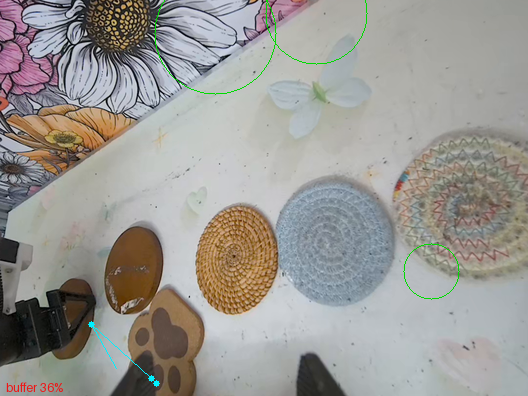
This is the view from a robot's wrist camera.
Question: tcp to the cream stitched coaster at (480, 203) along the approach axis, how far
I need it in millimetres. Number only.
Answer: 144

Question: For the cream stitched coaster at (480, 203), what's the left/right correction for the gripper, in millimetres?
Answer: right by 189

